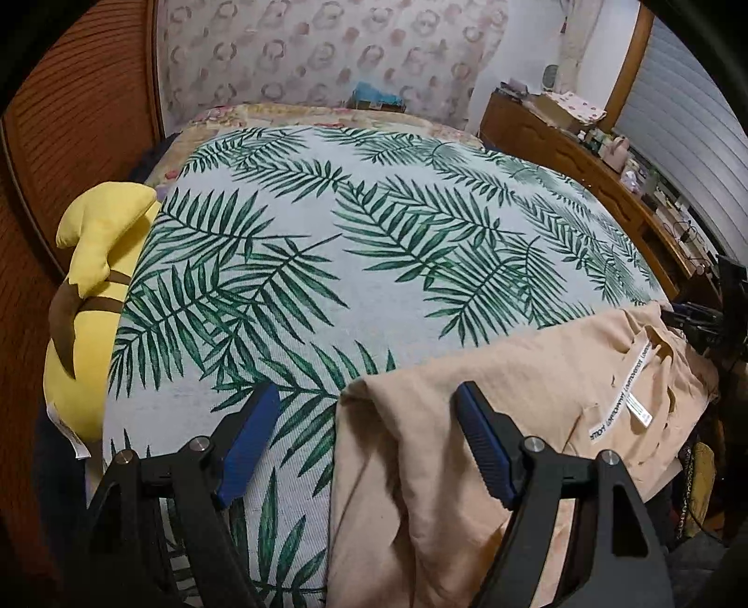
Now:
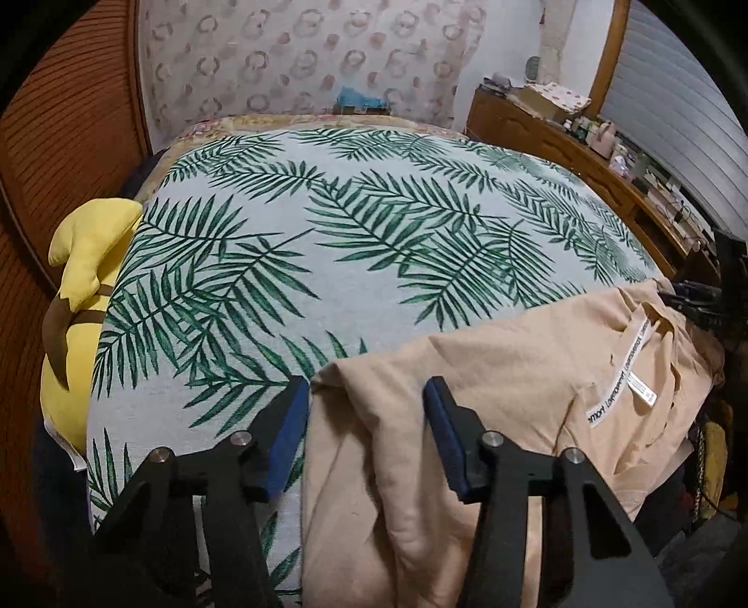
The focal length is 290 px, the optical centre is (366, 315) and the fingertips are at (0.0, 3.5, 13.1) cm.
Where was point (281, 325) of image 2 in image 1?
[311, 332]
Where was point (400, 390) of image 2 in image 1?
[430, 405]
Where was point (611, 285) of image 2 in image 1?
[617, 307]
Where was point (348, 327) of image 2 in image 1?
[376, 337]
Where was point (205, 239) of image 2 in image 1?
[230, 236]
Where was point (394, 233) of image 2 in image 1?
[419, 244]
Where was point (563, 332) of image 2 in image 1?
[573, 352]
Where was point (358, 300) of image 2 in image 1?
[386, 311]
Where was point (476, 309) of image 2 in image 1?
[494, 326]
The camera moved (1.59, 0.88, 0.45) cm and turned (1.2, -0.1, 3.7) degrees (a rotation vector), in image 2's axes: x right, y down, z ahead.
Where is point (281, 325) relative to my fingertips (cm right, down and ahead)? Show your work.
Match in image 1: (311, 332)
Lens distortion: small
With the camera's turn undone = (311, 332) rotated by (-1.2, 0.1, -3.7) degrees = (313, 342)
Parallax in x = 313 − 281 = 32 px
Pixels from centre = 313 − 366 = -53 px
Depth = (focal length × move right − pixels from centre × move ahead) ÷ parallax = (290 × 1.59 − (-53) × 0.45) ÷ 32 = (461.1 − (-23.85)) ÷ 32 = 484.95 ÷ 32 = 15.2 cm
Right of the camera ≈ -4.6 cm
Down from the camera ≈ 0.6 cm
Offset = (right, down, depth) − fingertips = (-4.6, 0.6, 15.2) − (0.0, 3.5, 13.1) = (-4.6, -2.9, 2.1) cm
Between the fingers? no
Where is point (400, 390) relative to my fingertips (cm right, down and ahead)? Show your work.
Match in image 1: (430, 405)
Lens distortion: too large to triangulate
Depth ≈ 10.9 cm
Right of the camera = (x − centre x) × depth ÷ focal length = (400 − 366) × 10.9 ÷ 290 = 1.3 cm
Down from the camera = (y − centre y) × depth ÷ focal length = (390 − 315) × 10.9 ÷ 290 = 2.8 cm
Offset = (right, down, depth) − fingertips = (1.3, 2.8, 10.9) − (0.0, 3.5, 13.1) = (1.3, -0.7, -2.2) cm
Between the fingers? maybe
